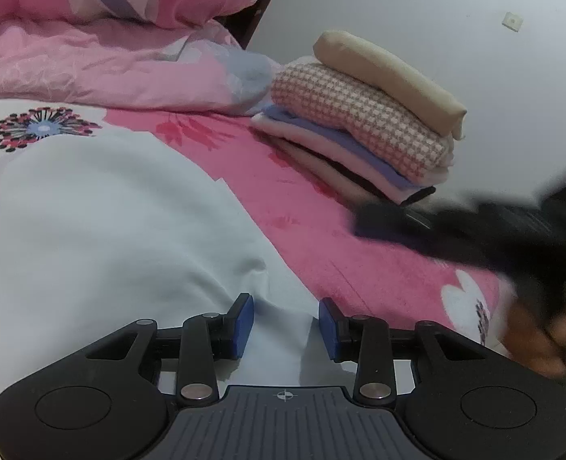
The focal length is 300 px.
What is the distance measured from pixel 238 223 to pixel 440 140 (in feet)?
0.950

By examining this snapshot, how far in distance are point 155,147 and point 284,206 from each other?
0.611 ft

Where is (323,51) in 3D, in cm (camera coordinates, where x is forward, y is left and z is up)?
(38.7, -5.8, 26.3)

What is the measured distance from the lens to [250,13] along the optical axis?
1657 millimetres

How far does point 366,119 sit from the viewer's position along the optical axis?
354mm

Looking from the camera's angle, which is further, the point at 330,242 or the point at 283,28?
the point at 283,28

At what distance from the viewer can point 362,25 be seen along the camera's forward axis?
124.0cm

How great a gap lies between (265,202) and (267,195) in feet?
0.061

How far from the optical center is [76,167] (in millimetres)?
128

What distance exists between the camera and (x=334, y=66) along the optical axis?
0.389 metres

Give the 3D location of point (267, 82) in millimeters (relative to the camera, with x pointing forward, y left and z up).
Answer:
(590, 34, 313)

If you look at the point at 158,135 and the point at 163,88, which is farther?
the point at 163,88

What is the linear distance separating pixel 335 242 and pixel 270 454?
0.882 ft

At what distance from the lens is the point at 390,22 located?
115.2cm

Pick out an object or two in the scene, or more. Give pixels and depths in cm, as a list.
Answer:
- white garment (95,226): 11.8 cm
- pink bed (317,210): 35.6 cm

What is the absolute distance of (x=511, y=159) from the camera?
948 millimetres

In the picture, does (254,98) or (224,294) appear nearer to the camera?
(224,294)

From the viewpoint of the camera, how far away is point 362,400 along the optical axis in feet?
0.189
